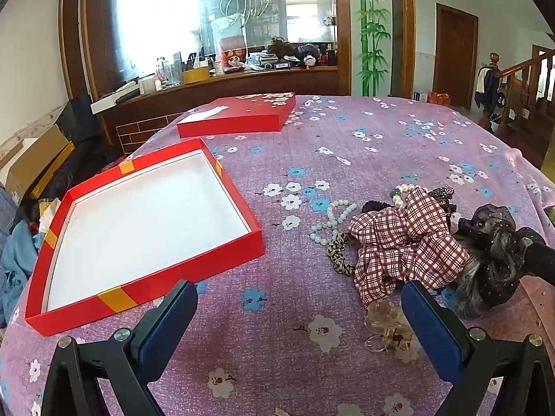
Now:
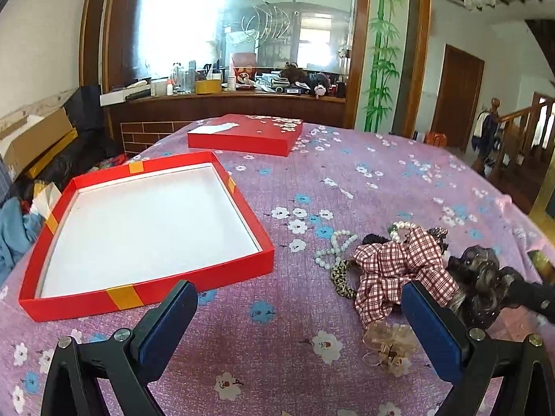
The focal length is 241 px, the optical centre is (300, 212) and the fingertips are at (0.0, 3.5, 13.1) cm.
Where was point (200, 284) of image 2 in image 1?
[190, 276]
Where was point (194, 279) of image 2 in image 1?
[184, 272]
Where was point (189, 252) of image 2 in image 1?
[181, 245]
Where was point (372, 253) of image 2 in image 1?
[368, 223]
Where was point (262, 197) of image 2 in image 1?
[254, 176]
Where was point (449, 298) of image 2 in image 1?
[459, 269]
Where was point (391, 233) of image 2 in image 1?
[393, 197]
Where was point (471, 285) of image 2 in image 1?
[485, 251]
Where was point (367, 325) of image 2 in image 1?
[368, 305]
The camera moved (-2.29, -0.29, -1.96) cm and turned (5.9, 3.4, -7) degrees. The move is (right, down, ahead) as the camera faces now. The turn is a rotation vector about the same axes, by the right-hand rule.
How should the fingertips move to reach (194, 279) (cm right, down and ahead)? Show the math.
In image 1: (184, 272)
Lens distortion: too large to triangulate
Estimated depth: about 17.6 cm
Right of the camera: about -8.6 cm
Down from the camera: about 5.4 cm
From the fingertips = (right, down, depth) - fingertips = (-8.6, 5.4, 17.6) - (0.0, 3.5, 13.1) = (-8.6, 1.9, 4.5) cm
If I closed now, would that point be between the fingertips? no
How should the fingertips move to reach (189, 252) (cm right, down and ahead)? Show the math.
In image 1: (181, 245)
Lens distortion: too large to triangulate
Estimated depth: about 21.7 cm
Right of the camera: about -10.9 cm
Down from the camera: about 4.0 cm
From the fingertips = (right, down, depth) - fingertips = (-10.9, 4.0, 21.7) - (0.0, 3.5, 13.1) = (-10.9, 0.5, 8.6) cm
If I closed now, would that point be between the fingertips? no
